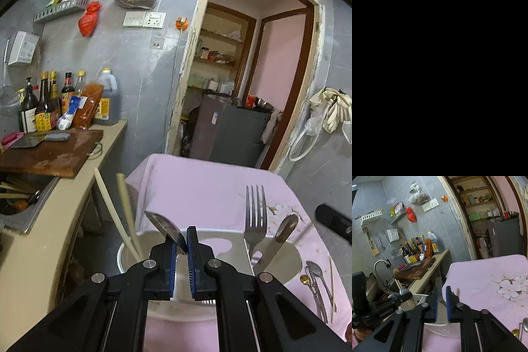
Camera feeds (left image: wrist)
Measure how far pixel (113, 192) and the metal spoon located at (162, 224) are from each other. [metres] Answer: Approx. 0.932 meters.
Measure how far the round-ended metal handle located at (286, 224) and the fork located at (255, 216) are from each other. [metres] Answer: Approx. 0.038 meters.
Measure how far pixel (299, 160) and the cutting board located at (47, 154) are from each other. [metres] Answer: Approx. 1.280 meters.
Measure how far the white utensil holder located at (218, 239) and pixel (216, 49) are from each other. [metres] Answer: Approx. 2.204 meters.
Measure how far the pink-clothed table located at (197, 189) and pixel (220, 71) are from each other. [metres] Answer: Approx. 1.994 meters.
Measure how far the counter located at (47, 238) and pixel (212, 154) are from each other. [metres] Answer: Approx. 1.236 meters.
